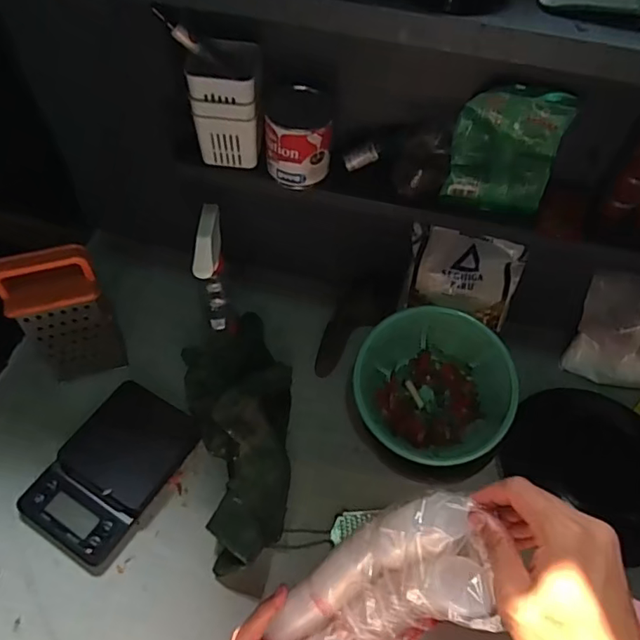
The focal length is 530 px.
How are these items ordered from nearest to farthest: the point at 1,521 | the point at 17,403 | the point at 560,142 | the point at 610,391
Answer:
the point at 560,142, the point at 1,521, the point at 17,403, the point at 610,391

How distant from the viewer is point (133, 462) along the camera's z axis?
64.9 cm

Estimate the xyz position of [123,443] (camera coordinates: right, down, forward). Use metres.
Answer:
(-0.242, 0.153, 0.656)

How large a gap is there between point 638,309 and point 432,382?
274 millimetres

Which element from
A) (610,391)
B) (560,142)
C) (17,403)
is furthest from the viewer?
(610,391)

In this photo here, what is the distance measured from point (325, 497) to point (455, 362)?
249mm

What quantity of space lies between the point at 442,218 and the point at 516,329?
416mm

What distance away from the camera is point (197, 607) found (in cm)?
57.9

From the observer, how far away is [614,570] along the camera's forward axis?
308 mm

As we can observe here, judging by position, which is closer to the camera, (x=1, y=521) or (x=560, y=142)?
(x=560, y=142)

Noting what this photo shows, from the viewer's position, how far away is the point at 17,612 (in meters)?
0.567

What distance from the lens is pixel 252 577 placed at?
59.9 centimetres

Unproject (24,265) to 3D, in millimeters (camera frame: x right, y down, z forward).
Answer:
(-324, -59, 583)

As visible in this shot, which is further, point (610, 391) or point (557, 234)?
point (610, 391)

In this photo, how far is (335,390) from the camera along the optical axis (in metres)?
0.752

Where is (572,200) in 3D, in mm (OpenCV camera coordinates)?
(282, -134, 595)

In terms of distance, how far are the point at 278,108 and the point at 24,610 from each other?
0.604 metres

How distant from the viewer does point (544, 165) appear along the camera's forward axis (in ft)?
1.914

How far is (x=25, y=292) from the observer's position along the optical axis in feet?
1.952

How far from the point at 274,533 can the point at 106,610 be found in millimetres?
194

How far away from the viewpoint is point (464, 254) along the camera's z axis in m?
0.681

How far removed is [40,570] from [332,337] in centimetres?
45.6
